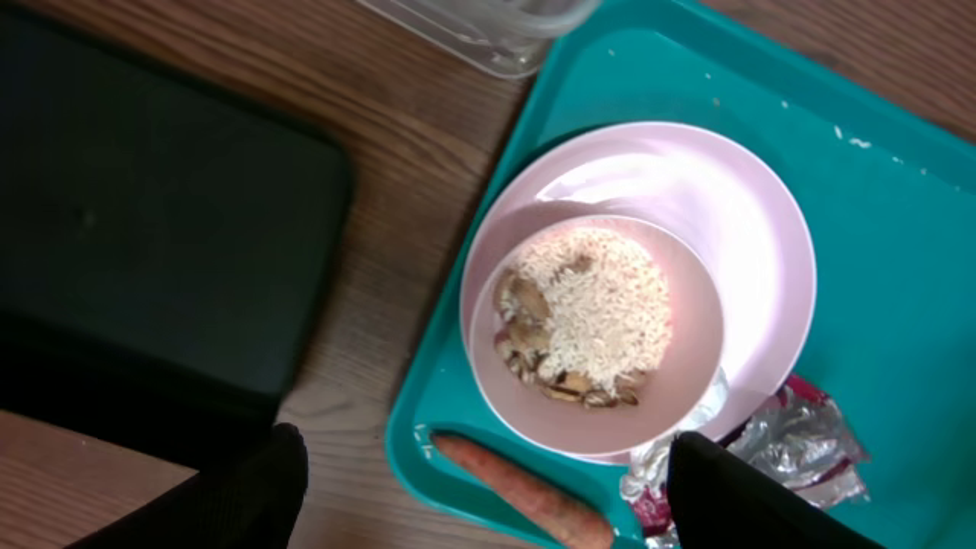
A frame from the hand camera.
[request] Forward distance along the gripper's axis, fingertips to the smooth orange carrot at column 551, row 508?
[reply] Roughly 126 millimetres.
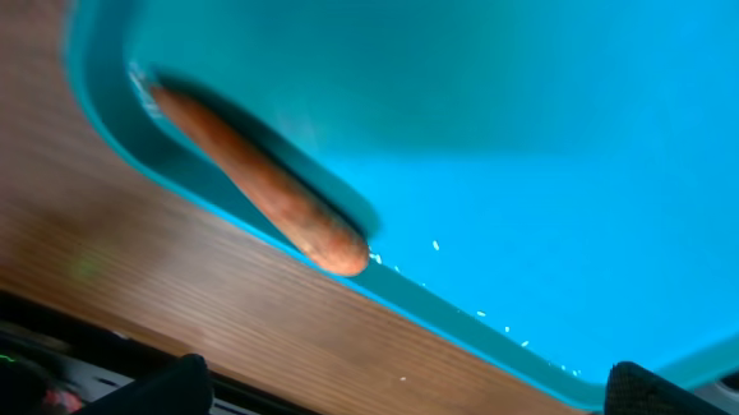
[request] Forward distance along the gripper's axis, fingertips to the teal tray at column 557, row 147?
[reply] Roughly 121 millimetres.
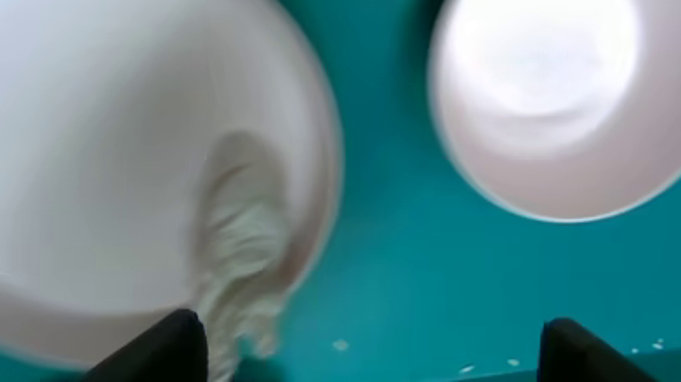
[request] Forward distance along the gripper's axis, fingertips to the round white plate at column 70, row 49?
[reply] Roughly 147 millimetres.
